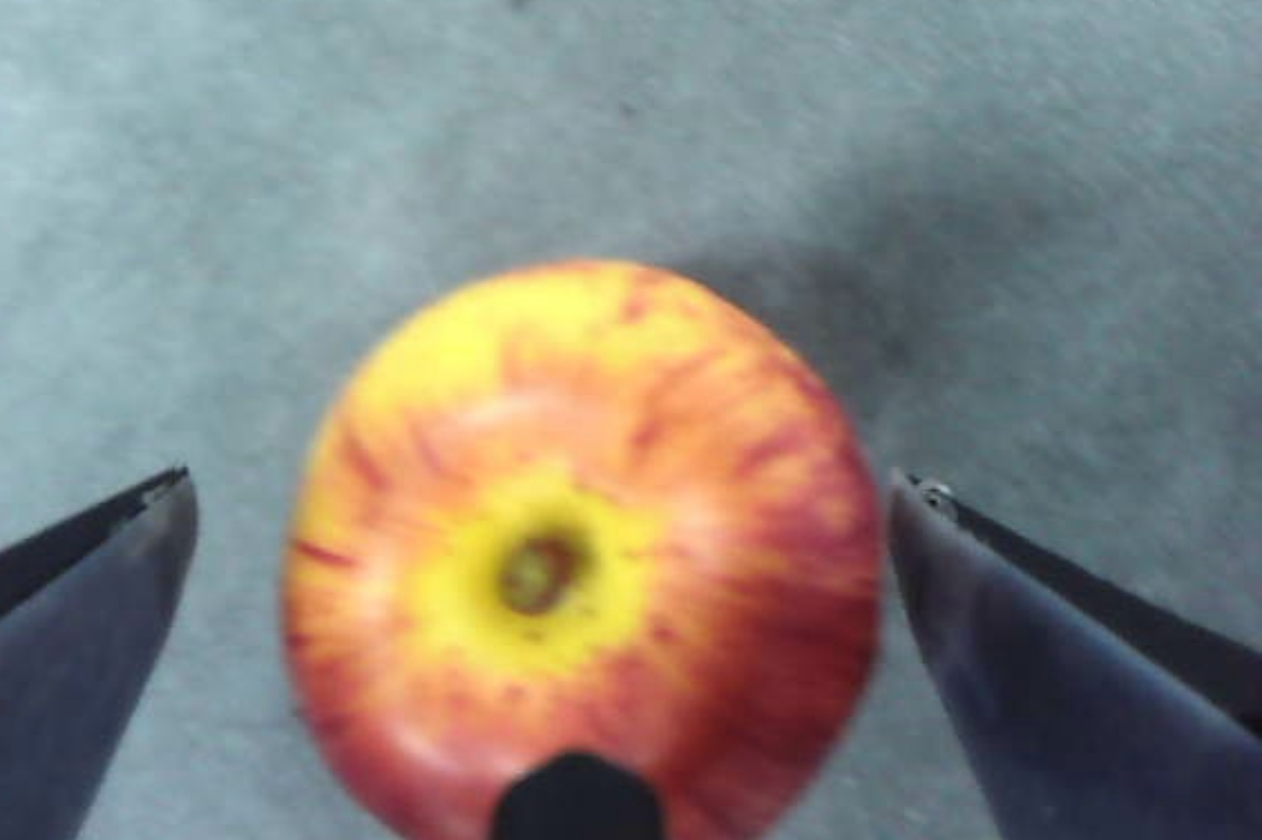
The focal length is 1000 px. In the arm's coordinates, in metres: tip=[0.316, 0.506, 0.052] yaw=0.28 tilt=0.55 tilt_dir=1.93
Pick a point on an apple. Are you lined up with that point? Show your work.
Apple: at (581, 532)
Spot straight below the gripper: (564, 497)
Offset right in the image: about 0.004 m
Offset up in the image: about -0.002 m
Image right, in the arm's axes = (cos(yaw), sin(yaw)) = (cos(0.28), sin(0.28)) = (0.961, 0.276)
Image up, in the arm's axes = (-sin(yaw), cos(yaw)) = (-0.276, 0.961)
Move = offset right * image right + offset up * image up = 0.004 * (0.961, 0.276) + (-0.002) * (-0.276, 0.961) = (0.004, -0.001) m
Goal = tip + move = (0.316, 0.506) + (0.004, -0.001) = (0.320, 0.505) m
Length of the move = sqrt(0.004^2 + (-0.001)^2) = 0.004 m
Lined up (within 0.02 m)? 0.004 < 0.02, so yes
